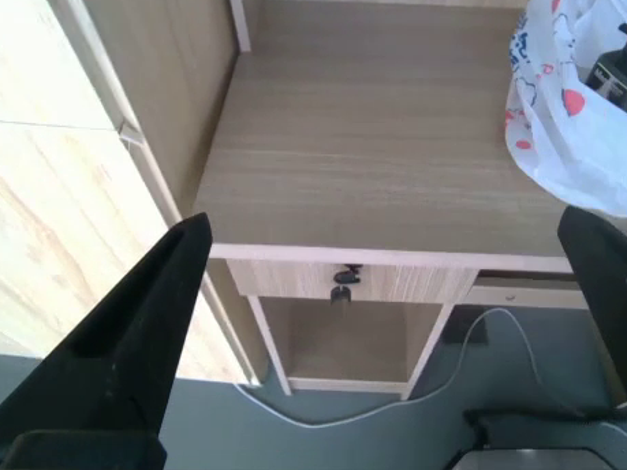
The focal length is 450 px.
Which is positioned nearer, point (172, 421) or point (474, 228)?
point (474, 228)

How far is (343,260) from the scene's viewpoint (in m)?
0.461

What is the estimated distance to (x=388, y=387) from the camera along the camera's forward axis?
997 mm

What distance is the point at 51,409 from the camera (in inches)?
2.81

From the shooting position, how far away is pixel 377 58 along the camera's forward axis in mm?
635

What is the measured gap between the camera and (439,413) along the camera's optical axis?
102.3cm

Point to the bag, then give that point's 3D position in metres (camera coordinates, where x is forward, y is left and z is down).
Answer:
(601, 141), at (0.422, -0.280, -0.091)

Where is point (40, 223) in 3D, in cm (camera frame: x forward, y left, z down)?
(54.2, 31.6, -1.3)

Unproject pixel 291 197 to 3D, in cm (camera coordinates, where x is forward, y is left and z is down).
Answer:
(49.2, 2.3, -4.0)

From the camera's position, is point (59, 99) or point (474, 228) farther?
point (474, 228)

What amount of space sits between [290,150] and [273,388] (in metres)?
0.720

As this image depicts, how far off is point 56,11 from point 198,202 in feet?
0.718

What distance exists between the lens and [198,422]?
3.414ft

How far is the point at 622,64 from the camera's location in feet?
1.482

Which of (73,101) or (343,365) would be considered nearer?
(73,101)

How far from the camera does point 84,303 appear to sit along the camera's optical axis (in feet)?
2.389

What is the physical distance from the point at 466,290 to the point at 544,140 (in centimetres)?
19.3

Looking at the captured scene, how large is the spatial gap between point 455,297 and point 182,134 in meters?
0.375
